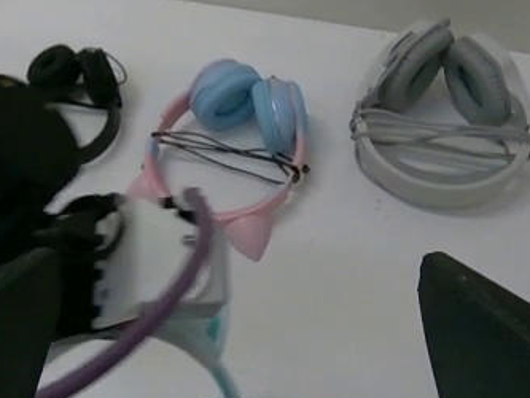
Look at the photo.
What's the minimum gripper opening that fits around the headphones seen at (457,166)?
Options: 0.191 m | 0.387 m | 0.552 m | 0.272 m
0.191 m
